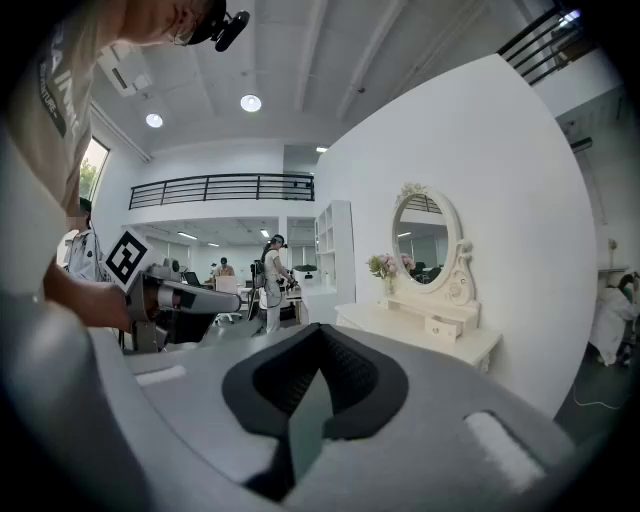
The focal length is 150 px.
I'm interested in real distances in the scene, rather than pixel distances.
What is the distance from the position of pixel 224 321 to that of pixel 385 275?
3.121m

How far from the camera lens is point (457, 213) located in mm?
610

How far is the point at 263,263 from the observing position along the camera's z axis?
207.4cm

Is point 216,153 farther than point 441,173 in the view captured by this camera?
Yes

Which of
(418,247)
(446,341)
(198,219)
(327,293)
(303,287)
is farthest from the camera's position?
(198,219)

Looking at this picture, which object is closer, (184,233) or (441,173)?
(441,173)

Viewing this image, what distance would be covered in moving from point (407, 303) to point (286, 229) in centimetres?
329.9

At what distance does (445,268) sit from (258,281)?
2.036 m

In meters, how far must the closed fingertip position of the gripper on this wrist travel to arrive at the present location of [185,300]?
0.154

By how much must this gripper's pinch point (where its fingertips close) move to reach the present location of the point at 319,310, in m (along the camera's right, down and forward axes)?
(-0.005, 0.621, 1.577)

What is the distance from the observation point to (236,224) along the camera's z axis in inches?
162.90

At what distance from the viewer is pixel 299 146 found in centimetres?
412.4

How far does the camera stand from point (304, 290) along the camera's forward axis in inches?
79.90

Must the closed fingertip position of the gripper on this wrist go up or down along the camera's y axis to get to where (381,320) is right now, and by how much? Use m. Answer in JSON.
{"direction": "down", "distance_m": 0.349}

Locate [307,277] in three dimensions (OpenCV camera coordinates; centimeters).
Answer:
(-25.9, 50.6, 298.4)

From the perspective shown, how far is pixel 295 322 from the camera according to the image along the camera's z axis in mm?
2683

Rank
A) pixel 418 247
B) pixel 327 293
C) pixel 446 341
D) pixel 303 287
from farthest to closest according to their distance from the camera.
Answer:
pixel 303 287 → pixel 327 293 → pixel 418 247 → pixel 446 341

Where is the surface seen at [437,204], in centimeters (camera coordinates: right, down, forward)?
(62.9, -25.6, 67.9)

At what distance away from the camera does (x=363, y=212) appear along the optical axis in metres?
1.561

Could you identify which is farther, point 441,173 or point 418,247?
point 418,247

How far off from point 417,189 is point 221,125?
207.13 inches

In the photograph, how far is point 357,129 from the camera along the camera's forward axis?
4.972 feet

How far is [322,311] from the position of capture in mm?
1690

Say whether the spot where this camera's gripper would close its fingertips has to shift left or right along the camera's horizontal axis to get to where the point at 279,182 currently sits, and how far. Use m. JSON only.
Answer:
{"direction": "left", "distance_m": 1.086}

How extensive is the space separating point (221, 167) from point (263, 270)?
3.685 m

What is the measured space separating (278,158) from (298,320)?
424.4cm

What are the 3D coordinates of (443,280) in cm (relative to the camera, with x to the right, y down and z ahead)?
(64.5, 14.9, 66.3)
